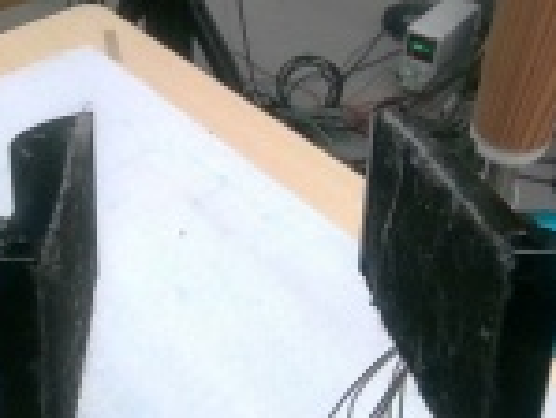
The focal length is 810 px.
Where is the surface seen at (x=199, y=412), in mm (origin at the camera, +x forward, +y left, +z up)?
(475, 47, -117)

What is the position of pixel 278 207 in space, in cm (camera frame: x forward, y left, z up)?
(61.2, 0.2, 0.2)

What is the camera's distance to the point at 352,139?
1.766m

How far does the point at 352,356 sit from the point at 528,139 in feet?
1.154

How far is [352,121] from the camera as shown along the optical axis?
1.816 meters

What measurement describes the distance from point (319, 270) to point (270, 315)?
54 millimetres

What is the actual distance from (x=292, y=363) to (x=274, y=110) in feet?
4.361

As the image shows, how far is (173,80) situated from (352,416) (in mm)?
396

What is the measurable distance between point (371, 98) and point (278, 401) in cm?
146.7

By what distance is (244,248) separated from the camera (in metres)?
0.578

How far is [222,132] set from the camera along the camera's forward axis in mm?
709

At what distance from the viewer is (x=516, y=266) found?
7.6cm

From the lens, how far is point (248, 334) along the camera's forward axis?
1.711 feet

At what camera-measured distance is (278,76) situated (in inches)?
75.18

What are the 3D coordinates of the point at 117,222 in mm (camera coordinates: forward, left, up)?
(589, 119, -10)

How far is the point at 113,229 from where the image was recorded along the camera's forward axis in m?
0.584

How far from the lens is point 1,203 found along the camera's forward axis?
1.958ft
